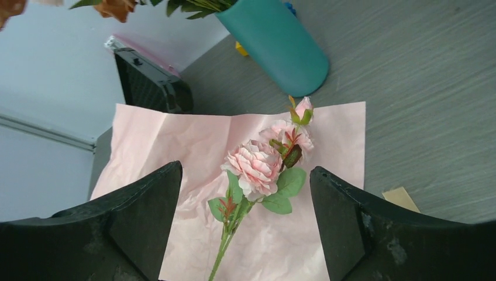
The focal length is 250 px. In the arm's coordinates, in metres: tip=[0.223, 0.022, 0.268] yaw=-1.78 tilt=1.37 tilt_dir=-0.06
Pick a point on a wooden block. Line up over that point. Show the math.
Wooden block: at (396, 195)
Where the gripper would land: (362, 220)
Gap right in the image ≈ 0.048 m
Gap up in the image ≈ 0.028 m
Image right, in the arm's axes = (cos(yaw), sin(yaw)) = (cos(-1.78), sin(-1.78)) = (-0.208, -0.978)
Image up, in the arm's axes = (-sin(yaw), cos(yaw)) = (0.978, -0.208)
Move = gap right × image right + gap up × image up = 0.048 × (-0.208, -0.978) + 0.028 × (0.978, -0.208) = (0.017, -0.053) m
Goal = tip + move = (0.223, 0.022) + (0.017, -0.053) = (0.240, -0.031) m
Length of the move = √(0.017² + (-0.053)²) = 0.056 m
Lined up before the move (within 0.02 m)? 0.056 ≥ 0.02, so no
